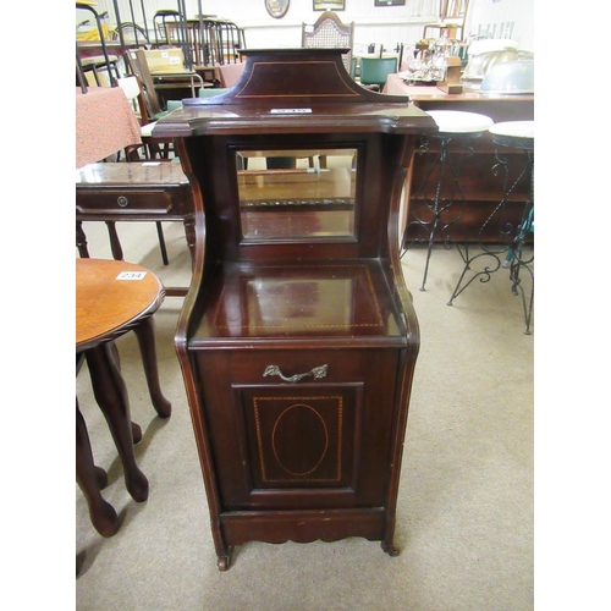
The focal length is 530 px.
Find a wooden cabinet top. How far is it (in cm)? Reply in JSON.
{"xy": [295, 100], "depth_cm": 89.0}
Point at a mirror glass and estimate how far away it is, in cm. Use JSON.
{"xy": [296, 193], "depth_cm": 106.4}
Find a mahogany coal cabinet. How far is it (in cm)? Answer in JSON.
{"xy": [297, 298], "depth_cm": 93.1}
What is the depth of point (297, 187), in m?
1.059
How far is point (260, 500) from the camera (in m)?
1.001
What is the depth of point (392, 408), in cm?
89.5
